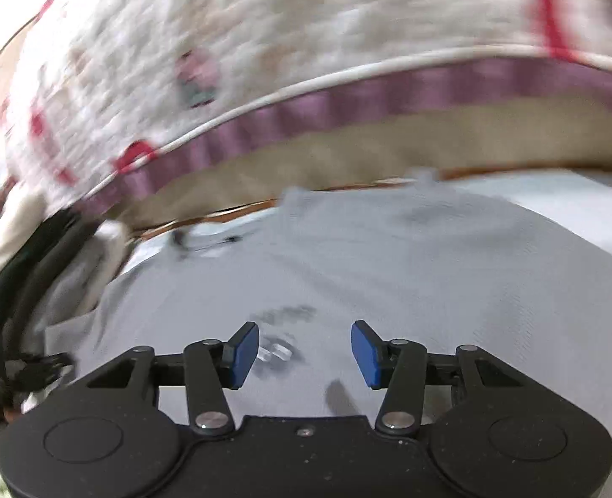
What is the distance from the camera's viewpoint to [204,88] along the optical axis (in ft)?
1.041

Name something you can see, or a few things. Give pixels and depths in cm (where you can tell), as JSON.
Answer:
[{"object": "white-and-red patterned blanket", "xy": [310, 27], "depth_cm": 23.6}, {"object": "purple band", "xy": [353, 100]}]

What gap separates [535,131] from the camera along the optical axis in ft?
0.758

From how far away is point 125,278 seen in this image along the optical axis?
49.1 centimetres

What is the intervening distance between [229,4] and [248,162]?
20.8 cm

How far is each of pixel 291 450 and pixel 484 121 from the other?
0.310 metres

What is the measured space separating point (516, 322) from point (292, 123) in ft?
0.935

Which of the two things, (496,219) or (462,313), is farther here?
(496,219)

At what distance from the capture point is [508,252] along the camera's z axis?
0.216 meters

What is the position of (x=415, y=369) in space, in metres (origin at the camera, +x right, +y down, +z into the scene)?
(0.029, 0.032, 0.075)

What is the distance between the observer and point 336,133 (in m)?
0.324

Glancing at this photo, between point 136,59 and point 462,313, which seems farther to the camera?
point 136,59

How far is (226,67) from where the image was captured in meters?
0.290

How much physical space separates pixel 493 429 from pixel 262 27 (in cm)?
32.6

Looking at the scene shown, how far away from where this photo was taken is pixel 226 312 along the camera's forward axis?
12.60 inches

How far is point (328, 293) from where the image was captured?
0.275 metres

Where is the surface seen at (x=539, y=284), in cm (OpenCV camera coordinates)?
(17.2, 2.5, 18.5)

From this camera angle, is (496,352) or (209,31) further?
(209,31)
